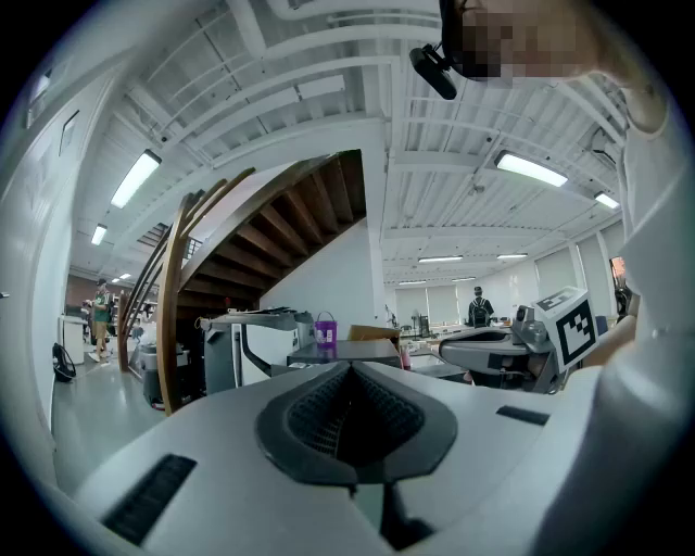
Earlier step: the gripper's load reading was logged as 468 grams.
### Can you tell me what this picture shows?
It's a wide fisheye view of a bright indoor workspace with a staircase, assorted equipment and a few people.

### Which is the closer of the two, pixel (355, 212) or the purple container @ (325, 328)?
purple container @ (325, 328)

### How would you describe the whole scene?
This is a large room with white walls, a white ceiling with exposed beams and pipes, and bright overhead lights. A staircase rises near the middle, with equipment and a purple bucket close by. Several people are around, including someone very near the camera and others standing farther back.

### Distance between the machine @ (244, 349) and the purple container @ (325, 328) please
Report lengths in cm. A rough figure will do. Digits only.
56

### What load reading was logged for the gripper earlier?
468 grams

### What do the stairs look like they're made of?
Brown wood

